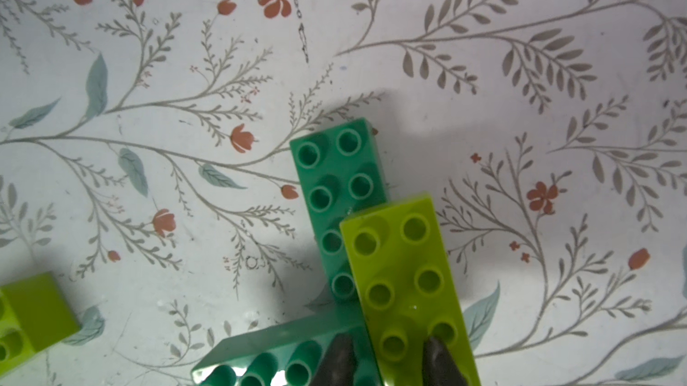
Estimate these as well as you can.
Tell me whether the jaws would still fall short of the lime green brick near (394,244) once pushed 3 centimetres along their axis. Yes or no? Answer: No.
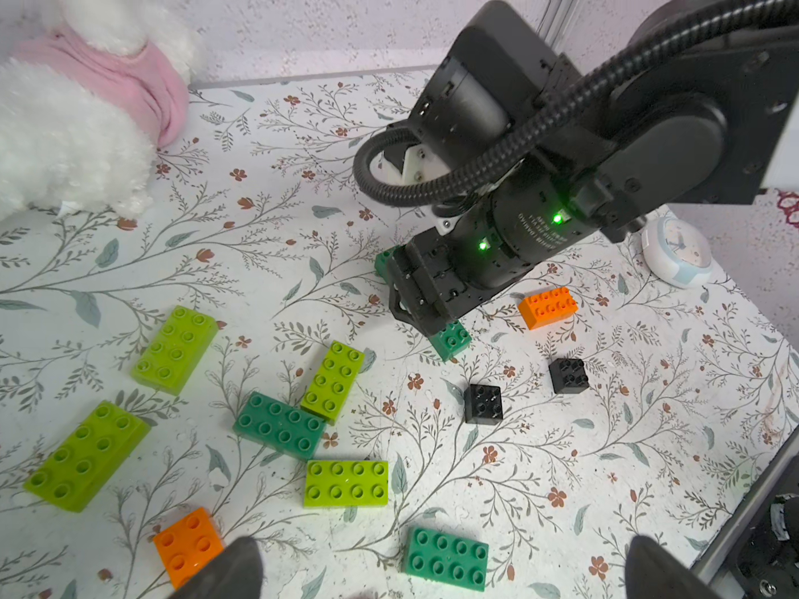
Tell me whether the jaws would still fall short of the base green brick near (67,480) once pushed 9 centimetres along their axis. Yes or no? Answer: Yes.
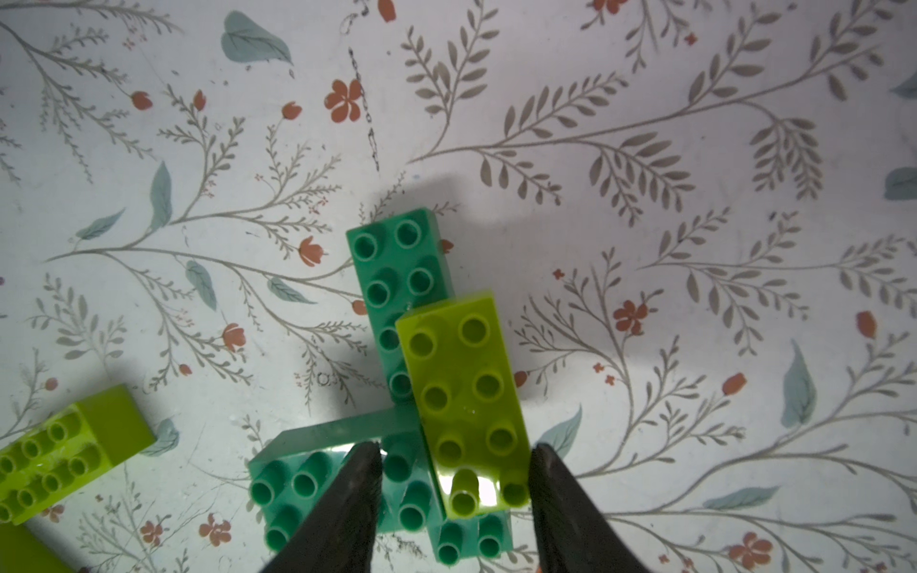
Tell me whether the jaws would still fall short of the lime green brick near (100,430) once pushed 1.6 centimetres along their axis. Yes or no? Answer: Yes.
